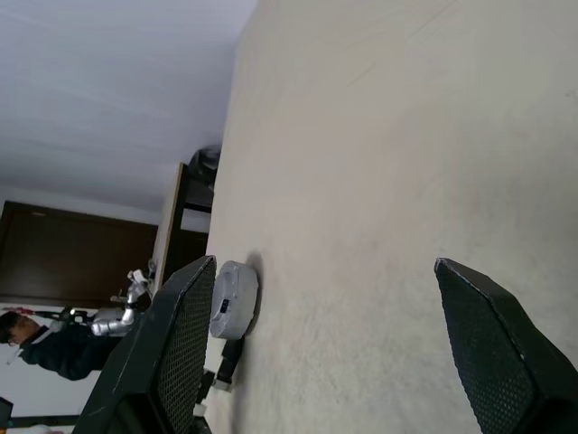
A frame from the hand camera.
Input: How far off is the surface at x=542, y=360 from whoever took this picture? In m, please.
Output: Somewhere near 0.06 m.
Input: Which lies at the greater depth: the housing at x=233, y=299 or the surface at x=125, y=355?
Output: The housing at x=233, y=299, by depth.
Input: Estimate how far from the lens the surface at x=265, y=270 is. In m, please.
Output: That's 0.36 m.
Input: I'm trying to tell which is farther from the camera, the surface at x=417, y=262 or the surface at x=300, y=353.
Output: My answer is the surface at x=300, y=353.
Input: distance camera the surface at x=398, y=311
In m, please.
Output: Estimated at 0.18 m.
Input: How far from the camera would you say the surface at x=392, y=391 is? In m, please.
Output: It's 0.17 m away.
